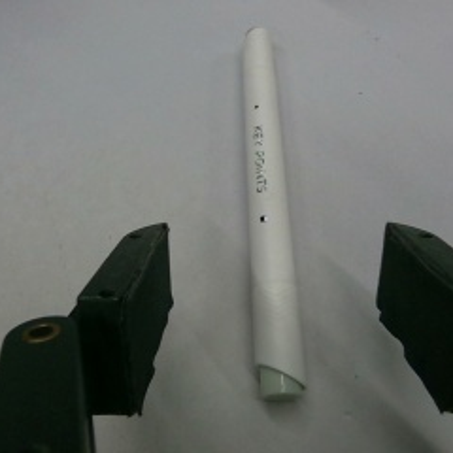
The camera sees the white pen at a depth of 10.6 cm.
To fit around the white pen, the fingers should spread 1.1 cm.
